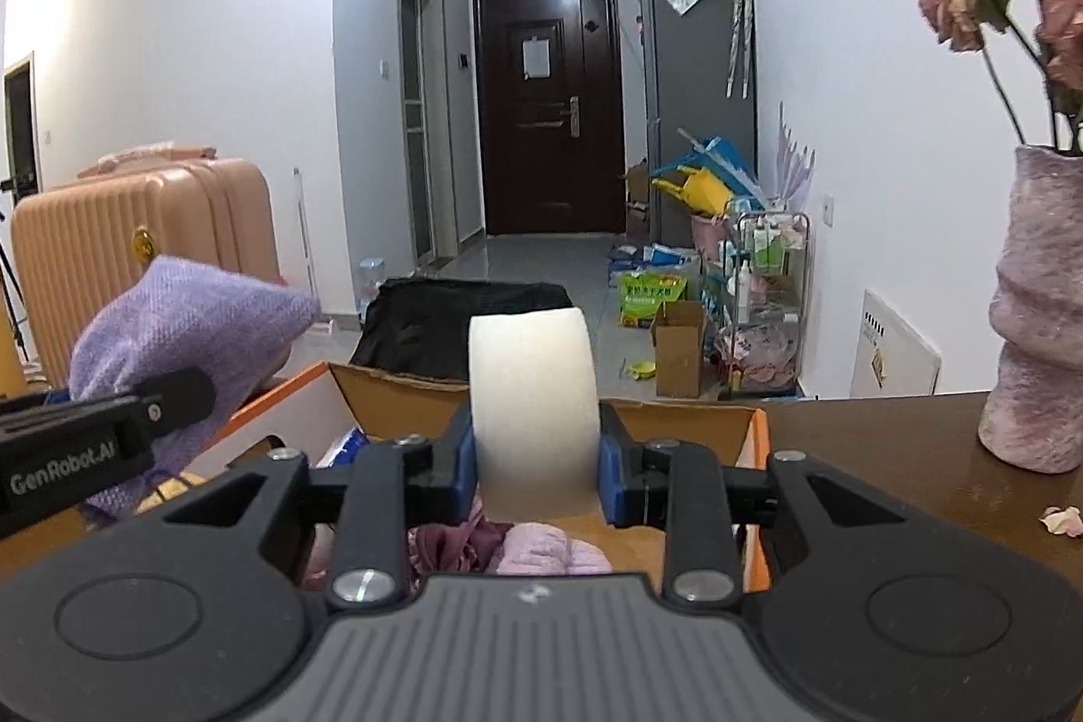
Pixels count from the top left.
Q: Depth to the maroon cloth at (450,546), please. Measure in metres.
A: 0.254 m.
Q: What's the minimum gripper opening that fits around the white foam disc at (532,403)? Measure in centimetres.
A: 2.7 cm.
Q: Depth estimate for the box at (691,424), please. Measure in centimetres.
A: 34.4 cm.
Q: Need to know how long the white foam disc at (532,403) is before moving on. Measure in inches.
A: 1.9 in.
